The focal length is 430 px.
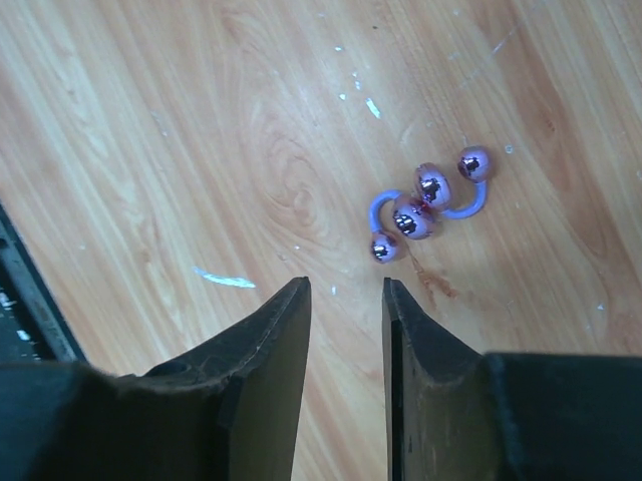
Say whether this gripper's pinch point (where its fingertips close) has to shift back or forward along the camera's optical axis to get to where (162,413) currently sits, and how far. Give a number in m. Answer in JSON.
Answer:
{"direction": "back", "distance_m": 0.100}

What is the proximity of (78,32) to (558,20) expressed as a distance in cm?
20.9

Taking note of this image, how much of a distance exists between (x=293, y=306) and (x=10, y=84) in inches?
8.30

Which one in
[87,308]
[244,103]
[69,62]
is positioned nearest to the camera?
[244,103]

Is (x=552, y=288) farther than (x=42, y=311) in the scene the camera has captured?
No

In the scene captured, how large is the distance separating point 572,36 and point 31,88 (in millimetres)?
249

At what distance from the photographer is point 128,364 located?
9.78 inches

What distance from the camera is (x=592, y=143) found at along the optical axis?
0.143 m

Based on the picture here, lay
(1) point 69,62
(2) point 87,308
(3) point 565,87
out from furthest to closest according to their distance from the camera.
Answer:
(2) point 87,308, (1) point 69,62, (3) point 565,87

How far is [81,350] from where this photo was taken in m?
0.262

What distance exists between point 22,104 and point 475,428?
0.891 feet

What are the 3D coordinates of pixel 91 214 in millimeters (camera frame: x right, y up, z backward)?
(-118, 13, -234)

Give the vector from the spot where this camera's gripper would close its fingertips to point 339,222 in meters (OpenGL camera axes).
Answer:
(0.001, 0.025, -0.035)

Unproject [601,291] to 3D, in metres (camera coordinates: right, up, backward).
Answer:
(0.105, -0.019, -0.152)

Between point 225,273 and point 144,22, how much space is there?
0.388ft

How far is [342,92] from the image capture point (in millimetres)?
172

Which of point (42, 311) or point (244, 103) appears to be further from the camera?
point (42, 311)

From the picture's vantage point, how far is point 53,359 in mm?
274

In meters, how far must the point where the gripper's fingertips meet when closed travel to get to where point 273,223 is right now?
0.060

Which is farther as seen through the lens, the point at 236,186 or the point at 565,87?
the point at 236,186

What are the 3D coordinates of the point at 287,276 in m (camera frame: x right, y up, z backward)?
(-0.015, -0.016, -0.200)

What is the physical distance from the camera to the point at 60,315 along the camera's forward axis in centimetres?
26.2

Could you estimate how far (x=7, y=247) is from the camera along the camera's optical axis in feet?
0.874

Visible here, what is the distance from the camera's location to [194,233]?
21.3 centimetres

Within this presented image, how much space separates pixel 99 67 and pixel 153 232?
0.268 ft

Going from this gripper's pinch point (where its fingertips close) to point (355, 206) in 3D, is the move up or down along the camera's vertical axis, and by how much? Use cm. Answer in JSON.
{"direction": "up", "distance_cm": 3.1}

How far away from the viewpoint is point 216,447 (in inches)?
2.57
